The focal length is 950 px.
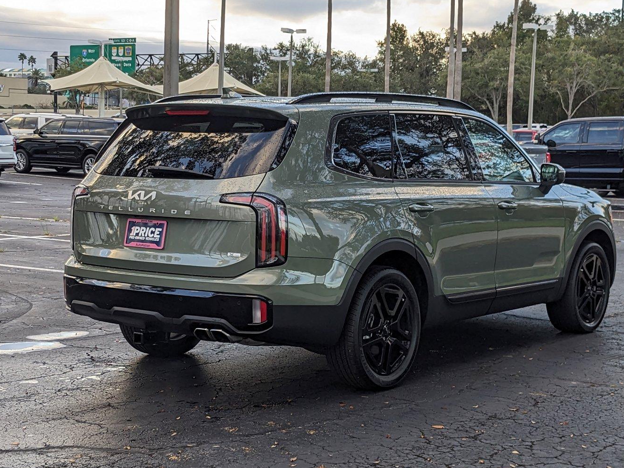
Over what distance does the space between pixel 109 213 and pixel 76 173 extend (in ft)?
94.7

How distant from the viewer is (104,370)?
6590mm

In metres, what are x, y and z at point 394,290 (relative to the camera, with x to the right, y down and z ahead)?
(0.53, 0.36, 6.10)

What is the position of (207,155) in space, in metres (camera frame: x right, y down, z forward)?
(-0.61, -0.46, 5.62)

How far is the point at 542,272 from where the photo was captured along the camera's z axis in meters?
7.50

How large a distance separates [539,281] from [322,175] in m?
2.55

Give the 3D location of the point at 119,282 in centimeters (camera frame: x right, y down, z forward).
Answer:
(-116, 29, 574)

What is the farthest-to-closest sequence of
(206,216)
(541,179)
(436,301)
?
1. (541,179)
2. (436,301)
3. (206,216)

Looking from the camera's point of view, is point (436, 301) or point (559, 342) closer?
point (436, 301)

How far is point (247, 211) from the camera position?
5.34 metres

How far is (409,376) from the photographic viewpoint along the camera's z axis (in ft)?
21.4

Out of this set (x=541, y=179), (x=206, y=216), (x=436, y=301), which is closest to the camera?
(x=206, y=216)

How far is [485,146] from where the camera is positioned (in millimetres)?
7188

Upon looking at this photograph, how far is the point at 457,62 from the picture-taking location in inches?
1847

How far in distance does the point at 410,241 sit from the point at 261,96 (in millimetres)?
1477

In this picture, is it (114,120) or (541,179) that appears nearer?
(541,179)

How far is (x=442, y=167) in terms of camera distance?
21.9ft

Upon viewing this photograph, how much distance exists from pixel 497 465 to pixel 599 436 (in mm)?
821

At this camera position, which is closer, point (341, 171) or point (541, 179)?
point (341, 171)

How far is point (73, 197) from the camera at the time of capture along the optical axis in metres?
6.24

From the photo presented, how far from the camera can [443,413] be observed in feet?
18.4

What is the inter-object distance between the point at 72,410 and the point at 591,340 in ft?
14.3

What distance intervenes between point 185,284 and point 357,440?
1321 millimetres
